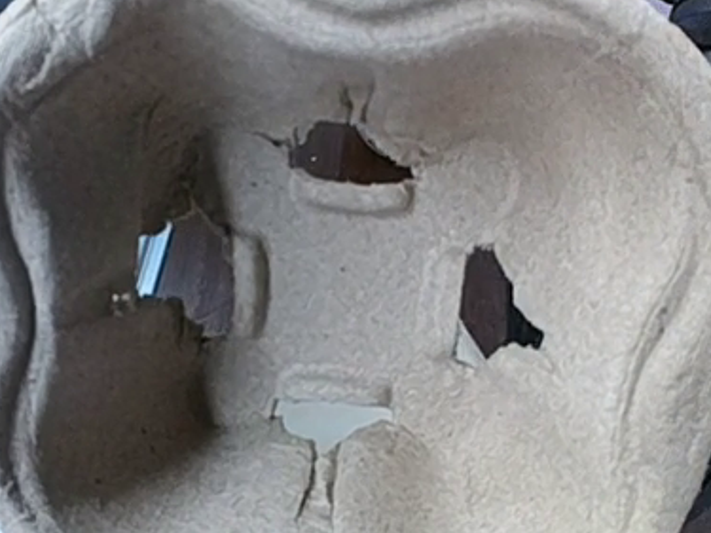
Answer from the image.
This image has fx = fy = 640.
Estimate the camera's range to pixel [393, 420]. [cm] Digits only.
11.2
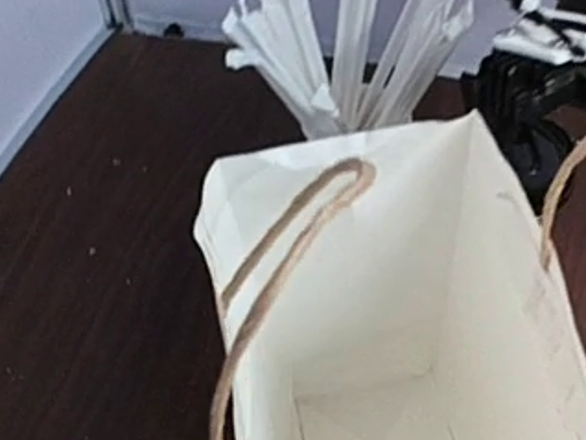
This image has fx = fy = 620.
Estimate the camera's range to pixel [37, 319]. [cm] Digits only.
52.1
